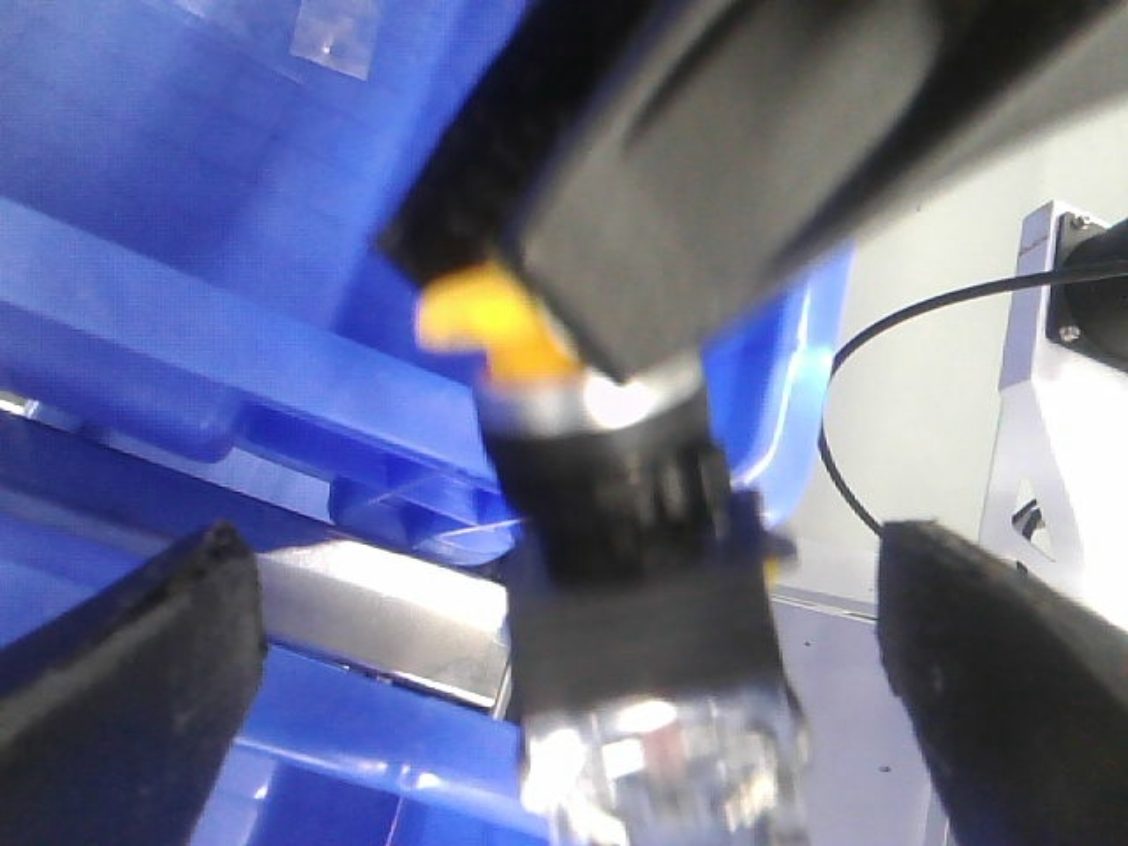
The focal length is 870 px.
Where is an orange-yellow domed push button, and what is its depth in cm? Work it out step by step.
Position in the image: (471, 309)
Edge pixels: (445, 277), (520, 381)
Size in pixels = √((520 − 445)² + (381 − 277)²) = 128 px
True size ≈ 1.6 cm
Distance from the camera = focal length × true size / size in pixels = 870 × 1.6 / 128 = 10.9 cm
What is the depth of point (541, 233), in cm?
9.0
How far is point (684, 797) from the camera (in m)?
0.111
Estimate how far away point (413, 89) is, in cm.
37.9
